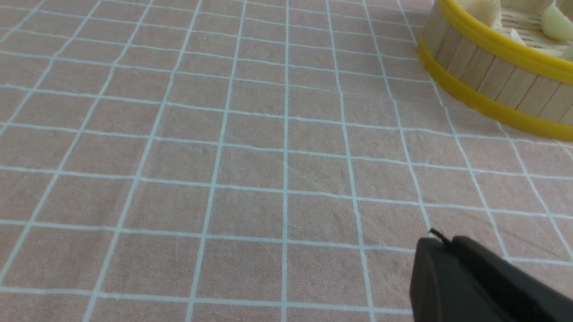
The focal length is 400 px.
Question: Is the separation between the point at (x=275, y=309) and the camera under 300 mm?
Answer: Yes

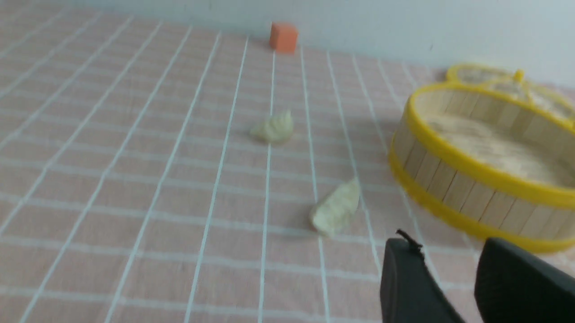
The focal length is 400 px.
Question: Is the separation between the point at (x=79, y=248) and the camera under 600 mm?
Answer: Yes

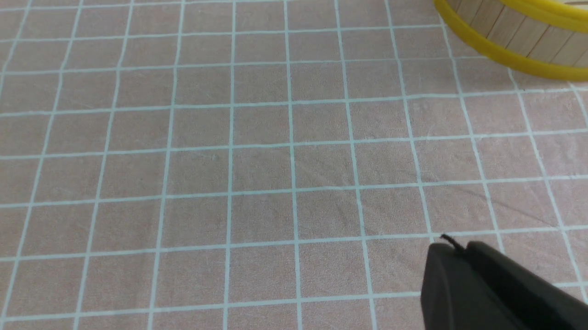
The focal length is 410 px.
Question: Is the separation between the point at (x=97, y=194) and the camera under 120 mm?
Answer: No

